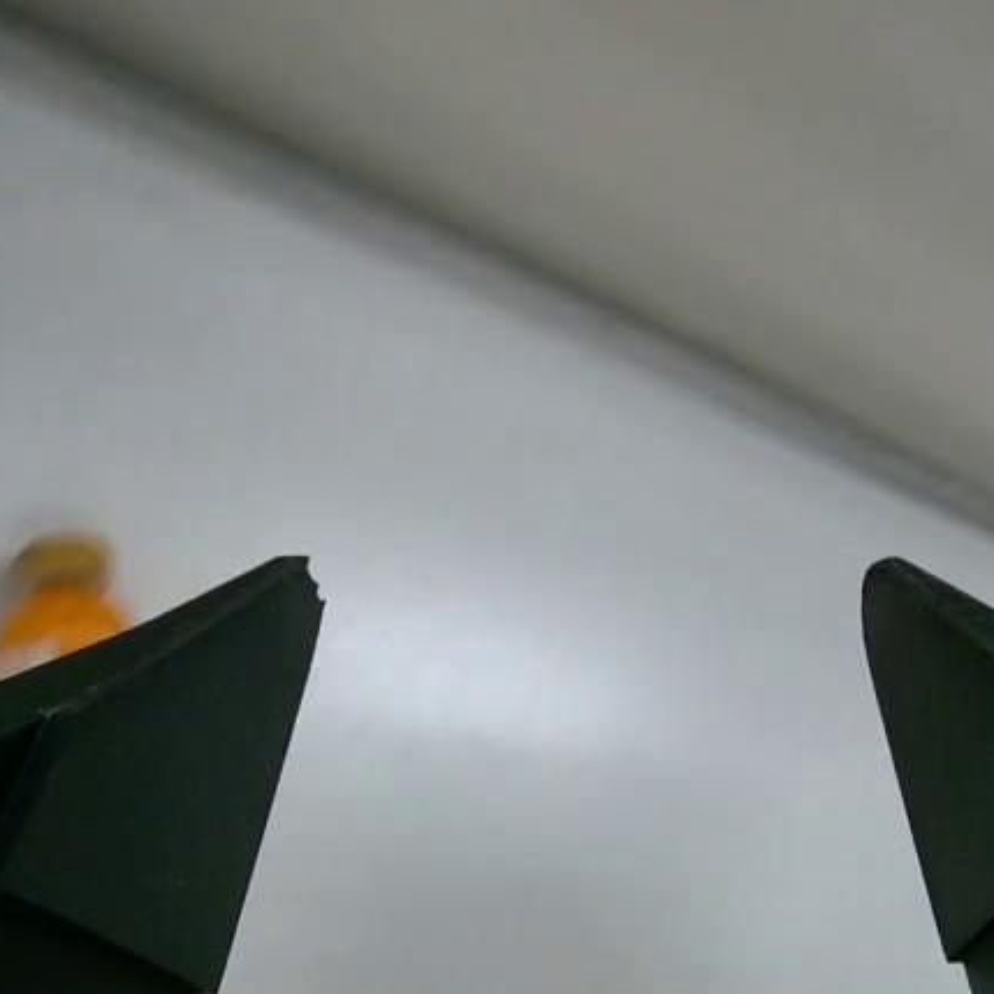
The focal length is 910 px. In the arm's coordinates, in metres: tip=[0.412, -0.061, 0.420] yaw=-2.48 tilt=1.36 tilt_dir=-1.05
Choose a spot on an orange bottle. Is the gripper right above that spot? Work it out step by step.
Orange bottle: pixel (63, 615)
Spot straight below the gripper: (182, 789)
Gap right in the picture ≈ -0.071 m
Gap up in the picture ≈ 0.069 m
Picture right, in the arm's axes = (cos(yaw), sin(yaw)) = (cos(-2.48), sin(-2.48)) = (-0.789, -0.614)
Picture up, in the arm's axes = (-sin(yaw), cos(yaw)) = (0.614, -0.789)
Move = gap right × picture right + gap up × picture up = -0.071 × (-0.789, -0.614) + 0.069 × (0.614, -0.789) = (0.098, -0.011) m
Target = tip + move = (0.412, -0.061) + (0.098, -0.011) = (0.510, -0.072) m
Length of the move = √(0.098² + (-0.011)²) = 0.099 m
Lined up (within 0.02 m)? 0.099 ≥ 0.02, so no
